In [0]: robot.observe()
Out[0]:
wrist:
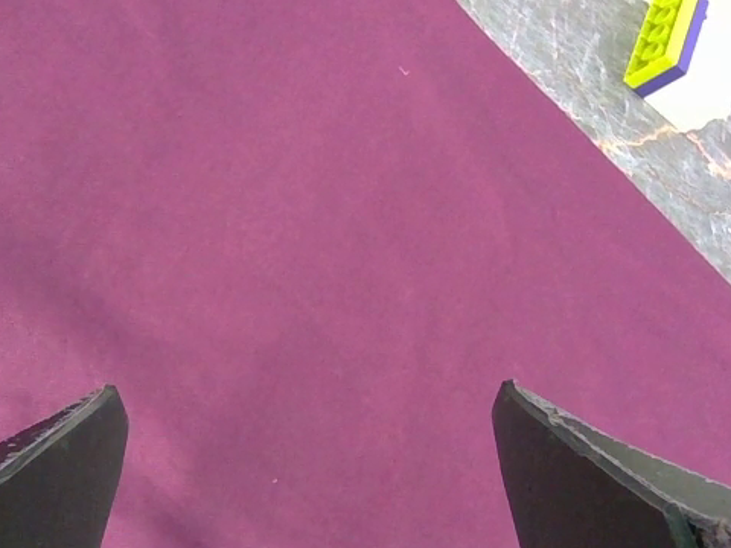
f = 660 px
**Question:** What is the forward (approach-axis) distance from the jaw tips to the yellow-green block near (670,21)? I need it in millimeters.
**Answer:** The forward distance from the fingertips along the gripper's axis to the yellow-green block near (670,21) is 323 mm.

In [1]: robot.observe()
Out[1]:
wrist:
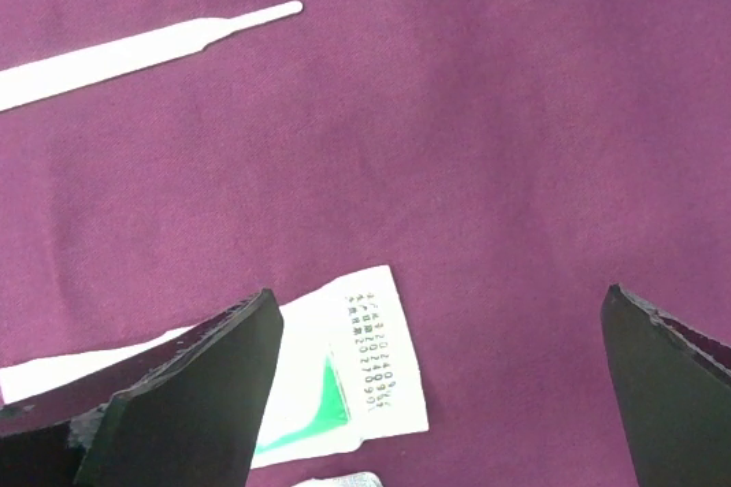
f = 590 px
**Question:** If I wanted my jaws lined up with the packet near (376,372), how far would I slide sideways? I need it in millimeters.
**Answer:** Measured sideways from the fingers, the position of the packet near (376,372) is 22 mm to the left.

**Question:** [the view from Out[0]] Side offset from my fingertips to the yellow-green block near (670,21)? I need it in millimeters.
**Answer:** Measured sideways from the fingers, the position of the yellow-green block near (670,21) is 223 mm to the right.

